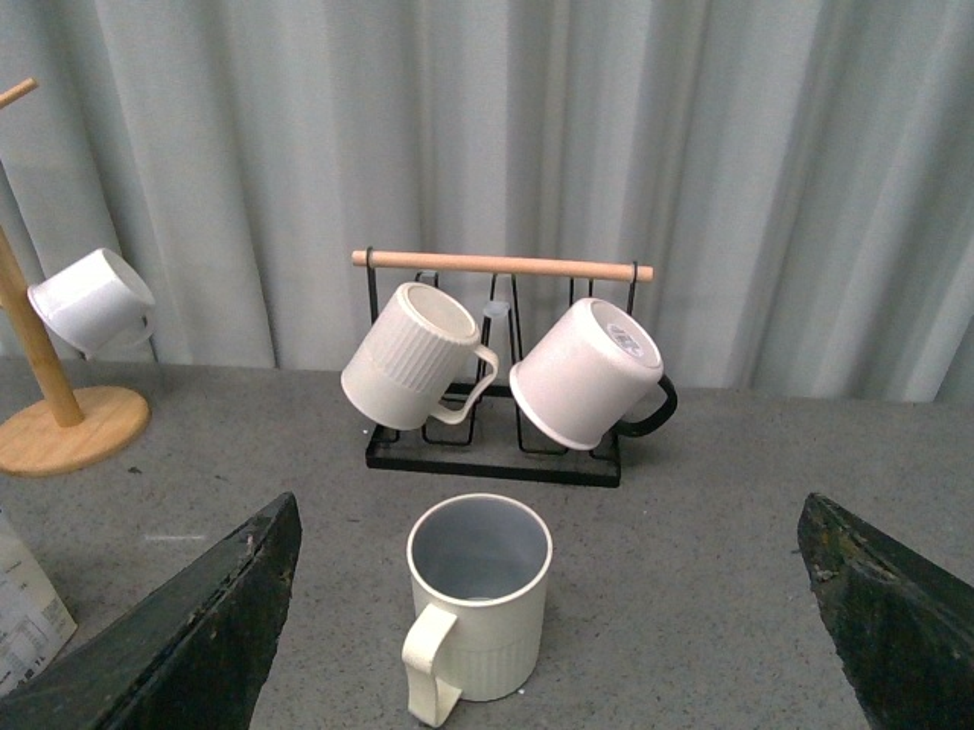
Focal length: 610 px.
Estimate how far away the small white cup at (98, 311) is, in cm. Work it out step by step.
Actual size: about 7.5 cm
Edges: (73, 265), (117, 344)
Size in the image = sqrt((117 - 73)^2 + (344 - 265)^2) = 90 px
Depth = focal length * actual size / size in the image = 610 * 7.5 / 90 = 50.8 cm
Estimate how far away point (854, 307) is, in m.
0.618
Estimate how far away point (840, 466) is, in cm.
55.6
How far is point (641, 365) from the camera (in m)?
0.436
